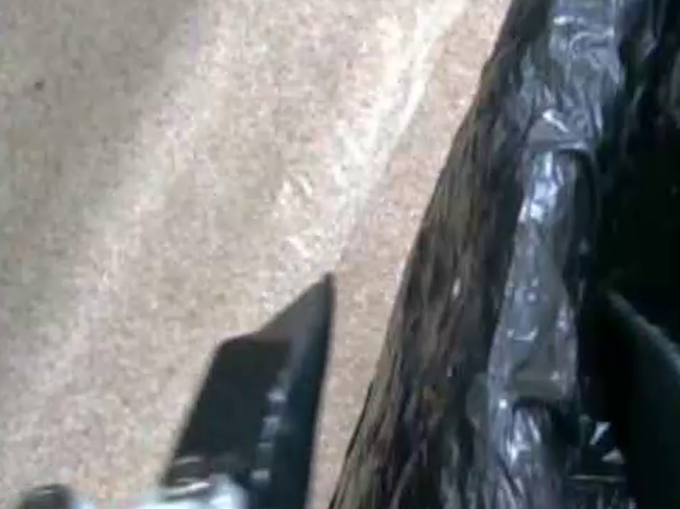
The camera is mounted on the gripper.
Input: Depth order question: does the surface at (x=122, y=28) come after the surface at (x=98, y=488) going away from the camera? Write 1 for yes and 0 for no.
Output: 1
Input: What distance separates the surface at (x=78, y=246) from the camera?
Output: I'd estimate 37.3cm.
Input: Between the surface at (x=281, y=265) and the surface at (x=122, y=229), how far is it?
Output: Straight line: 8.4cm.
